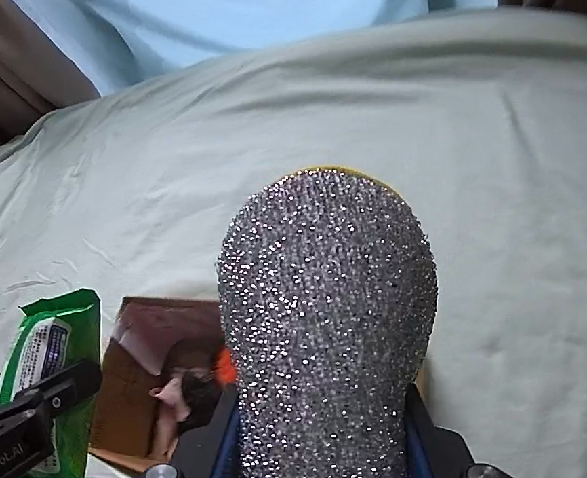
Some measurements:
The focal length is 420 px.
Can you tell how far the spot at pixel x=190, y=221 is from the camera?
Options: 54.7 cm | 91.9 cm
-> 54.7 cm
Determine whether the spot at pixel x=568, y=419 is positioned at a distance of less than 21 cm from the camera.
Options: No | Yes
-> No
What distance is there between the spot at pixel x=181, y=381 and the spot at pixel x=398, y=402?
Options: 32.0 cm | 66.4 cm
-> 32.0 cm
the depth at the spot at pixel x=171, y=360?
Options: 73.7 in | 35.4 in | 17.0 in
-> 17.0 in
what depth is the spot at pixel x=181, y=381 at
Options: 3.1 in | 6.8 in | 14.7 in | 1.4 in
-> 14.7 in
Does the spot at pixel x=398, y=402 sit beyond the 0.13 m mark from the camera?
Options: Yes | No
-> No
